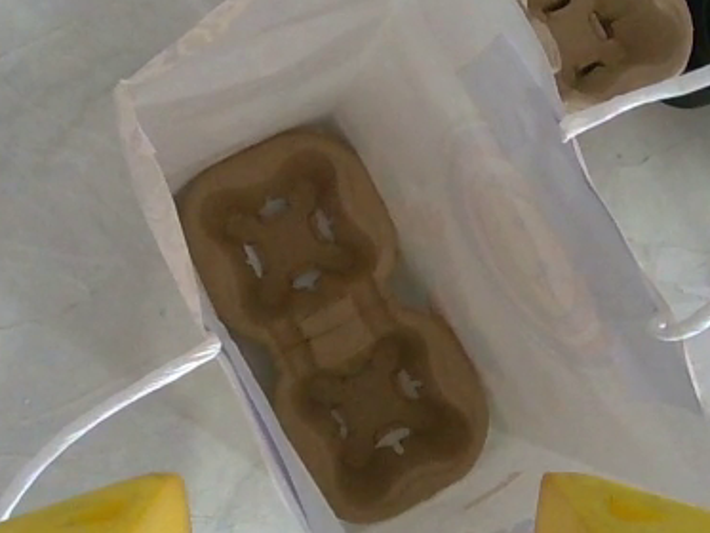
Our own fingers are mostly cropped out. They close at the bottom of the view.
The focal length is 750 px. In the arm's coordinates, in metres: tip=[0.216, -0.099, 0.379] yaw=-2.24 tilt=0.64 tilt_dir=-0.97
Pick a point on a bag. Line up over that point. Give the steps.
Bag: at (520, 210)
Going straight down, the gripper lands at: (271, 423)
Offset right in the picture ~ 0.096 m
Offset up in the picture ~ 0.070 m
Picture right, in the arm's axes = (cos(yaw), sin(yaw)) = (cos(-2.24), sin(-2.24)) = (-0.620, -0.784)
Picture up, in the arm's axes = (-sin(yaw), cos(yaw)) = (0.784, -0.620)
Move = offset right * picture right + offset up * picture up = 0.096 * (-0.620, -0.784) + 0.070 * (0.784, -0.620) = (-0.005, -0.119) m
Goal = tip + move = (0.216, -0.099) + (-0.005, -0.119) = (0.211, -0.218) m
Length of the move = sqrt((-0.005)**2 + (-0.119)**2) = 0.119 m
Already lined up (within 0.02 m)? 0.119 >= 0.02, so no
